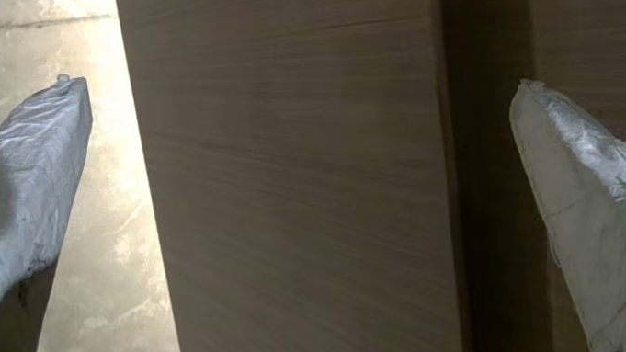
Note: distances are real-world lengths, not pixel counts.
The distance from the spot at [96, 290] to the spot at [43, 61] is 24.2 centimeters.
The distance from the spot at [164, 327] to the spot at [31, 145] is 60.8 centimeters.
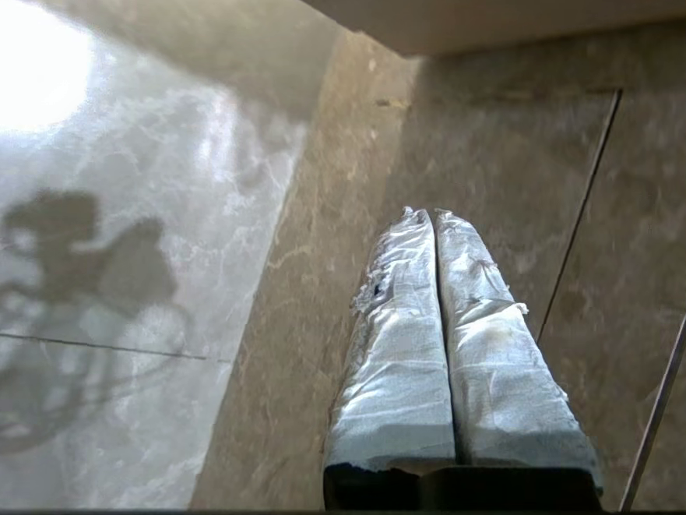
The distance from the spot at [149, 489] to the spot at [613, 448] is 64.1 centimeters.
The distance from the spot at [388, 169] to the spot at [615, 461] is 34.4 centimeters.
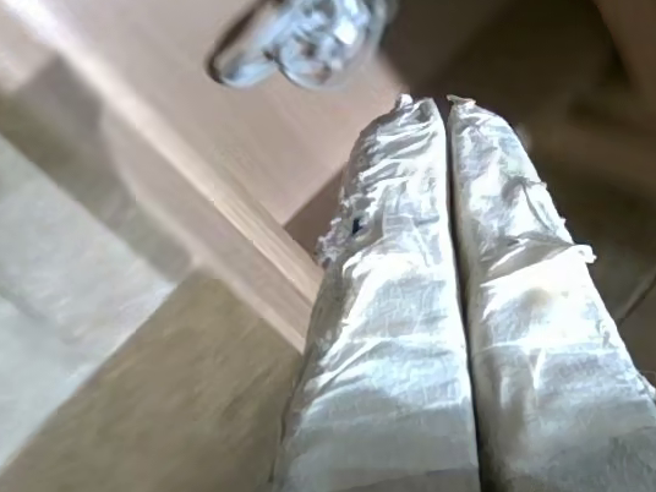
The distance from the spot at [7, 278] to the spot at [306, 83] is 40.8 centimeters.
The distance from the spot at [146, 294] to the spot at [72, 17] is 42.6 centimeters.
